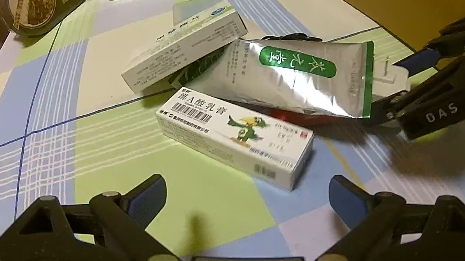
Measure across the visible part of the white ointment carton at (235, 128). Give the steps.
Real size ≈ 4.6 cm
Endpoints: (222, 162), (244, 107)
Apparent size = √((244 − 222)² + (162 − 107)²) = 59 px
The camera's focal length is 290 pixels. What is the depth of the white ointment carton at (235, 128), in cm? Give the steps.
Distance from the camera = focal length × real size / apparent size = 290 × 4.6 / 59 = 22.6 cm
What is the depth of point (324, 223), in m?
0.18
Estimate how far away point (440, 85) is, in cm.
14.6
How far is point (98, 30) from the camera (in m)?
0.39
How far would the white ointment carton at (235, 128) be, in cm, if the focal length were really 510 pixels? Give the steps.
Distance from the camera = focal length × real size / apparent size = 510 × 4.6 / 59 = 39.8 cm
